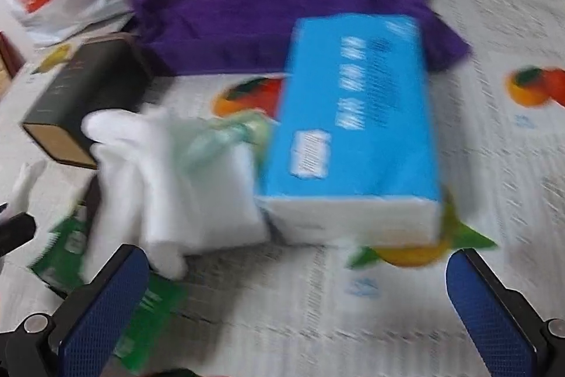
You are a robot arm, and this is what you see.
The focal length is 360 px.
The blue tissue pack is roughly 8 cm across.
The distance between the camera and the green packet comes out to 19 cm.
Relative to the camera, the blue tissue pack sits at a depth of 17 cm.
